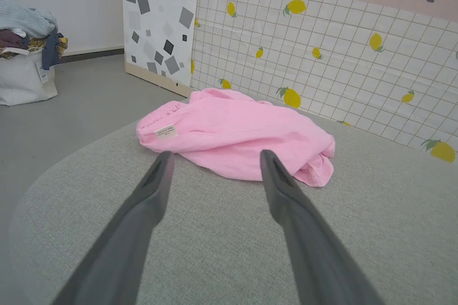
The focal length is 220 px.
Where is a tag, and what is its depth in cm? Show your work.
Pixel: (41, 72)
Opposite edges: (38, 60), (46, 82)
Size in the image = sqrt((46 - 38)**2 + (82 - 60)**2) = 23 px
Real size ~ 10.9 cm
Depth = focal length * real size / size in the image = 220 * 10.9 / 23 = 104.3 cm
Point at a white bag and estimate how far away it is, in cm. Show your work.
Pixel: (13, 81)
Opposite edges: (9, 59), (17, 104)
Size in the image = sqrt((17 - 9)**2 + (104 - 59)**2) = 46 px
Real size ~ 21.5 cm
Depth = focal length * real size / size in the image = 220 * 21.5 / 46 = 102.8 cm
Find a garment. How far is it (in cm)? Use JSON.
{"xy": [228, 125], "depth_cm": 31.4}
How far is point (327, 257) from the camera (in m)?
0.07
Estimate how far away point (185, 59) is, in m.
1.23
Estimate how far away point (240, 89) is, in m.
1.12
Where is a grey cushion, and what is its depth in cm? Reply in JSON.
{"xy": [409, 207], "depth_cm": 27.4}
